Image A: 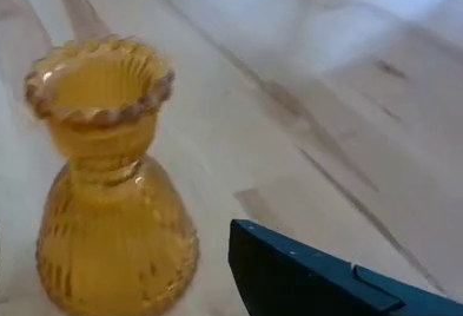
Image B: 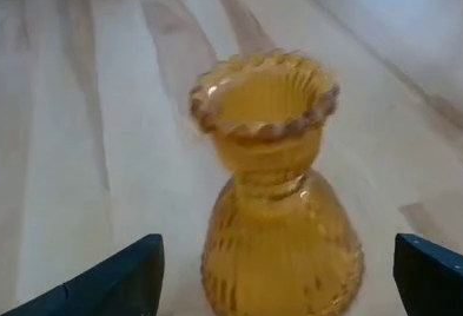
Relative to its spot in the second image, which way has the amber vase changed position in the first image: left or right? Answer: left
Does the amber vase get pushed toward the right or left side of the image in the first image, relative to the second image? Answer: left
